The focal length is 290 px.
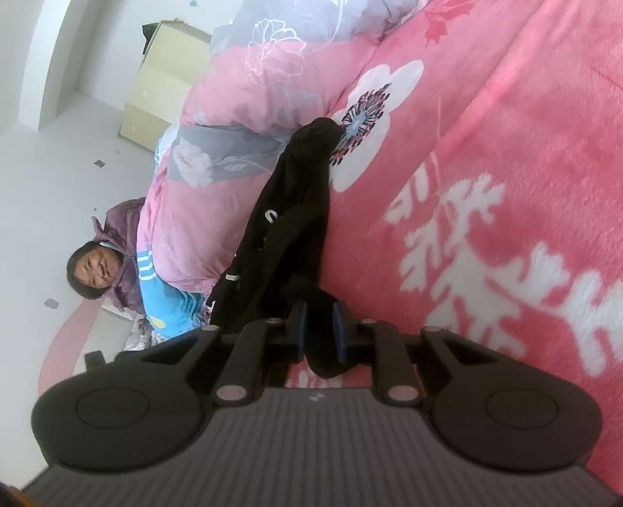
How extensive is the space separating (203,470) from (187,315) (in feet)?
2.681

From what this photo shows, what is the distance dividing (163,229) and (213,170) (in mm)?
208

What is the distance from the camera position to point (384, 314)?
16.8cm

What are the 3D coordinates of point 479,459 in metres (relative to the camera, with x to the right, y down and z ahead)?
(0.028, 0.038, 0.034)

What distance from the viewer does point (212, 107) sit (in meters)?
0.477

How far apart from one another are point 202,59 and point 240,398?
2380mm

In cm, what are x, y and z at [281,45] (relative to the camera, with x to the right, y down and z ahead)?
(-5.4, -30.4, 37.1)

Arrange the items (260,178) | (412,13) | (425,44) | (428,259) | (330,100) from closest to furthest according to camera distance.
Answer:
(428,259) → (425,44) → (412,13) → (330,100) → (260,178)

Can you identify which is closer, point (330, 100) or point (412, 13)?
point (412, 13)

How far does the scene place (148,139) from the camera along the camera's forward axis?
2113mm

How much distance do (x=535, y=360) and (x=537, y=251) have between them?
4.5cm

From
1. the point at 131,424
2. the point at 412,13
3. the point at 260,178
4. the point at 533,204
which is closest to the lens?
the point at 131,424

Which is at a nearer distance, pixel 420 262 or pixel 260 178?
pixel 420 262

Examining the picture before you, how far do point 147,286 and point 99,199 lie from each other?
1.440m

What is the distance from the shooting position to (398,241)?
0.185 metres

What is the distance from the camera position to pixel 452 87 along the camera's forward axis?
21.1 cm

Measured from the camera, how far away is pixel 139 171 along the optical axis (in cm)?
199.9

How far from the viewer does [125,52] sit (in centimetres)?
187.4

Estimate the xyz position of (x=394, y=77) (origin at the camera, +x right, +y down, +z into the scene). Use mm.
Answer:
(102, -218, 331)

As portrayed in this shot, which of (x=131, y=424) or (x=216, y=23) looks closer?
(x=131, y=424)

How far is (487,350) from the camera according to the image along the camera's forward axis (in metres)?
0.072

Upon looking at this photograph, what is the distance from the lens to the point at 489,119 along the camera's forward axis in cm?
15.1

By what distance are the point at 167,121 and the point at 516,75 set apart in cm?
247.3
